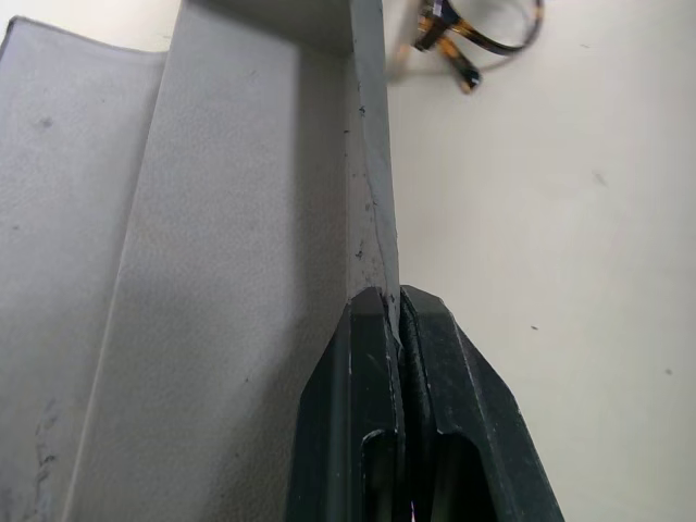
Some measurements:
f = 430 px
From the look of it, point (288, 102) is 6 inches from the camera.
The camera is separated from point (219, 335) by 4 inches.
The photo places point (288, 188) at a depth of 5 inches.
